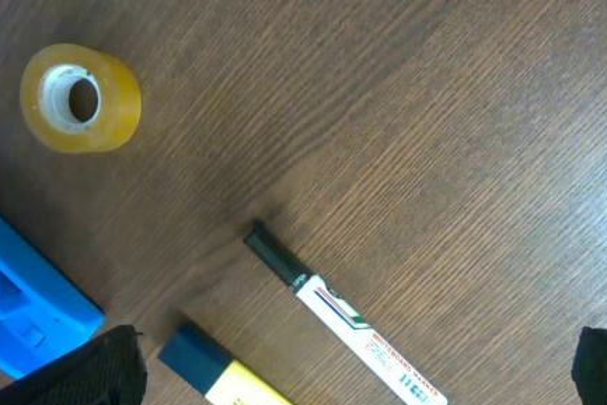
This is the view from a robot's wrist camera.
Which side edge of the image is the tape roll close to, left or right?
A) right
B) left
B

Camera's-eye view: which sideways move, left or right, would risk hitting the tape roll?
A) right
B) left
B

